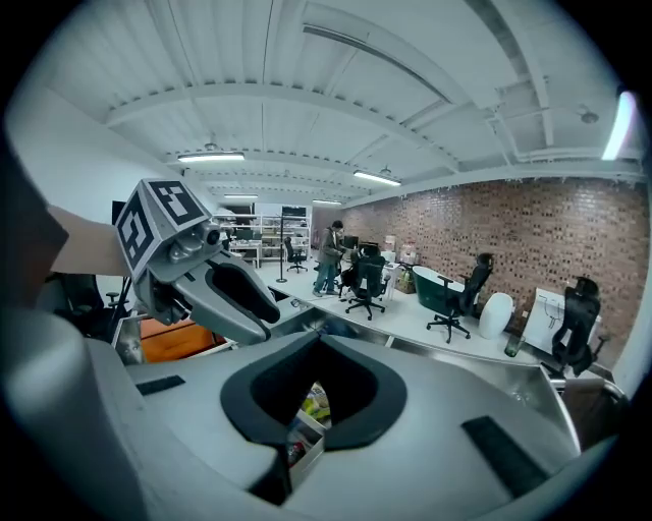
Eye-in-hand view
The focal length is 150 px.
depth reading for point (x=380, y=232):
14.6 ft
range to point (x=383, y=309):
7.9 ft
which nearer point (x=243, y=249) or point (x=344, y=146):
point (x=344, y=146)
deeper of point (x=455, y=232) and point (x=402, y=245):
point (x=402, y=245)
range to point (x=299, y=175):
13.1 ft
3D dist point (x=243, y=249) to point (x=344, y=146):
13.7 ft
